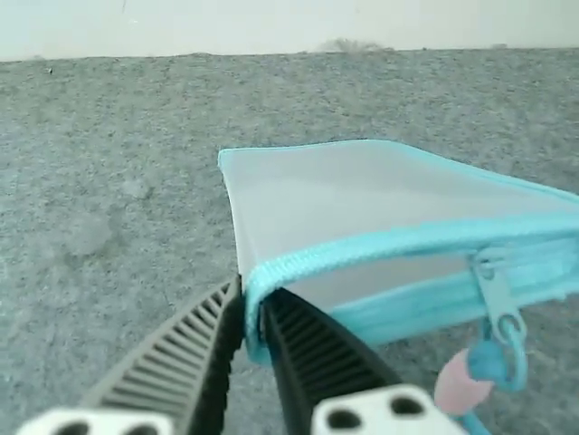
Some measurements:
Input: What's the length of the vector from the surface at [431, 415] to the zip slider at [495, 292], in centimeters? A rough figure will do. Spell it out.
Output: Eight centimetres
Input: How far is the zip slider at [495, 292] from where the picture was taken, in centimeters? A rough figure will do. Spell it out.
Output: Fourteen centimetres
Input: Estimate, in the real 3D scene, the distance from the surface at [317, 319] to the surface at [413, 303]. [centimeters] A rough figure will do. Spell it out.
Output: Five centimetres
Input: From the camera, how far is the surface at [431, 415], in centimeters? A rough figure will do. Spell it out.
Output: Seven centimetres
